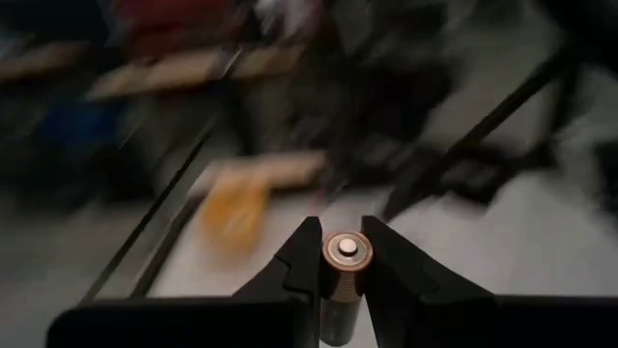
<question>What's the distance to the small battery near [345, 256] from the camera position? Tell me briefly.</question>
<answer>About 8 centimetres from the camera.</answer>
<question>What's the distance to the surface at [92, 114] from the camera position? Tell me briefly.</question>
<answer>About 291 centimetres from the camera.</answer>
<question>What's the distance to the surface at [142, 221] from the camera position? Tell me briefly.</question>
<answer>About 214 centimetres from the camera.</answer>
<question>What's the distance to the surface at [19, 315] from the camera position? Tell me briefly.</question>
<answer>About 158 centimetres from the camera.</answer>
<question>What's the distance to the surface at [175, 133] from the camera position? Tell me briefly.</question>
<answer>About 345 centimetres from the camera.</answer>
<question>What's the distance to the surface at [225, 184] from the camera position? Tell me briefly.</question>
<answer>About 64 centimetres from the camera.</answer>
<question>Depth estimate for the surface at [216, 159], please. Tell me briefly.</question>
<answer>The surface at [216, 159] sits about 284 centimetres away.</answer>
